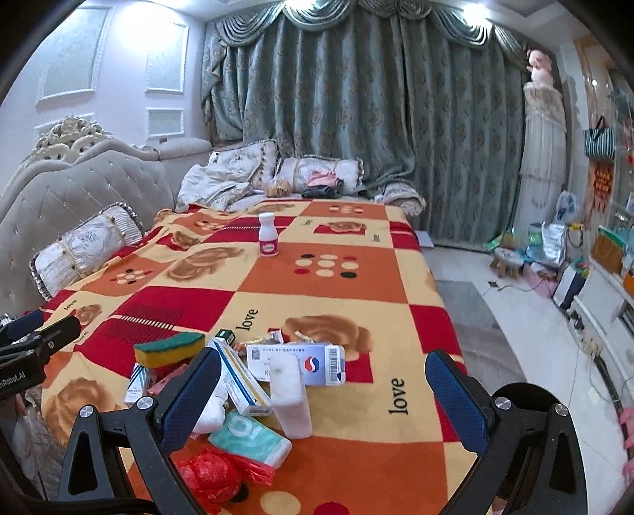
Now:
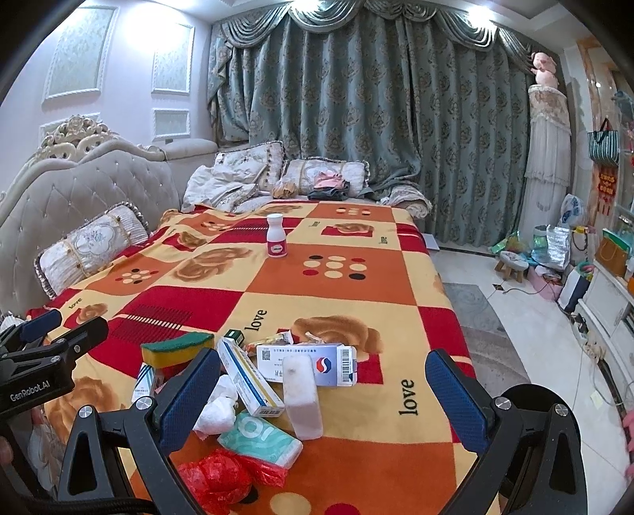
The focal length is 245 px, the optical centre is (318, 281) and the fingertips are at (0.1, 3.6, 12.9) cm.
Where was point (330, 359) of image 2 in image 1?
[318, 359]
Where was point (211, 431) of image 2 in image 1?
[202, 430]
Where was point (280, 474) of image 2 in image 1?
[268, 473]
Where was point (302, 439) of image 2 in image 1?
[291, 438]
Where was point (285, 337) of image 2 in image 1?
[275, 336]
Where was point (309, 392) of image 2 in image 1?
[296, 392]
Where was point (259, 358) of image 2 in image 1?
[249, 357]
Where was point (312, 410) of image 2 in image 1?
[300, 409]
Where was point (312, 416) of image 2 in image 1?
[300, 415]
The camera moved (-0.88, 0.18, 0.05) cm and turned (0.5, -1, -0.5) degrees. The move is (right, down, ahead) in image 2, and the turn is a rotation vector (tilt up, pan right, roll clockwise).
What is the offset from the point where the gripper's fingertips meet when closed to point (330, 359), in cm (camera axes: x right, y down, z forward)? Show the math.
Same point in image 1: (318, 359)
Lens distortion: small
With the camera's turn undone = (318, 359) rotated by (-0.5, 1, 0.5) degrees = (322, 361)
Shift in x = 322 - 330 = -8 px, too small to triangulate
Estimated depth: about 25.2 cm
Right of the camera: about 1.2 cm
Down from the camera: about 8.3 cm
From the fingertips = (right, down, depth) - fingertips = (1.2, 8.3, 25.2) - (0.1, 3.6, 12.9) = (1.1, 4.7, 12.3) cm
Would closing now pinch that exact spot? no
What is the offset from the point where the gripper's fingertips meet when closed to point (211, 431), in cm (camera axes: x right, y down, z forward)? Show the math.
Same point in image 1: (202, 430)
Lens distortion: too large to triangulate
Estimated depth: about 18.6 cm
Right of the camera: about -10.2 cm
Down from the camera: about 14.3 cm
From the fingertips = (right, down, depth) - fingertips = (-10.2, 14.3, 18.6) - (0.1, 3.6, 12.9) = (-10.3, 10.7, 5.7) cm
Would closing now pinch that exact spot? no
